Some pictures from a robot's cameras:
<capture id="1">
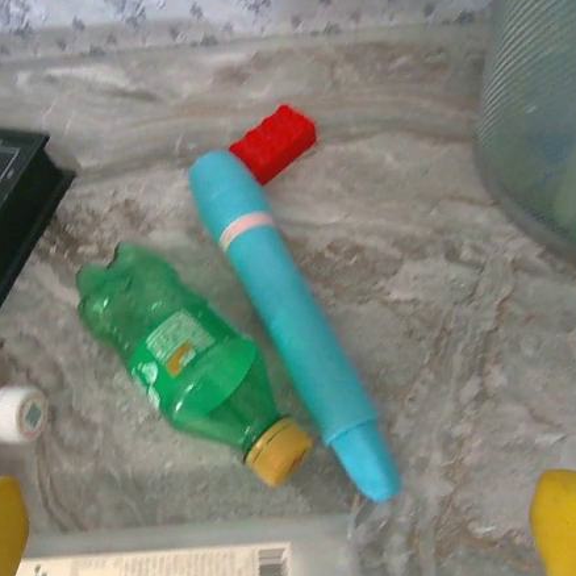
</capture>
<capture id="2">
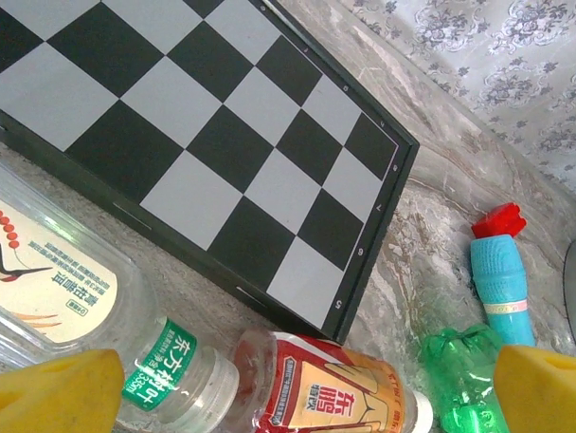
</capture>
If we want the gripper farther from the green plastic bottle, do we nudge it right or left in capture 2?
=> Left.
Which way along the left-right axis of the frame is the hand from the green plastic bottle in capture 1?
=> Right.
